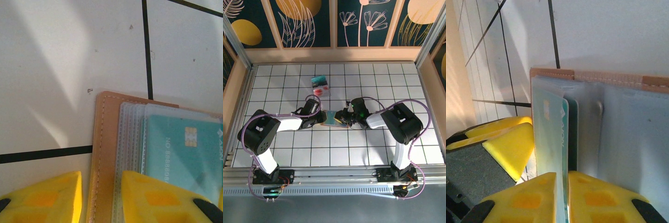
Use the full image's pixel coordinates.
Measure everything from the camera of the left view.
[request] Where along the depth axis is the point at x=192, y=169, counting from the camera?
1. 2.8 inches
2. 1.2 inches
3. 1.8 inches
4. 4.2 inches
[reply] 4.
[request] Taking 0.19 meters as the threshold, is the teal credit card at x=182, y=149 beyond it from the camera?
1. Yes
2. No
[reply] 2.
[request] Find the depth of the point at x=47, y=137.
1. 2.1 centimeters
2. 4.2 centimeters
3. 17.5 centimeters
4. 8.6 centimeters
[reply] 4.
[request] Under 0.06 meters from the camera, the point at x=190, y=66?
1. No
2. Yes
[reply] 1.
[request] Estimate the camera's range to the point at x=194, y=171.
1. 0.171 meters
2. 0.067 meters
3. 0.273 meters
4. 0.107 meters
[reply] 4.
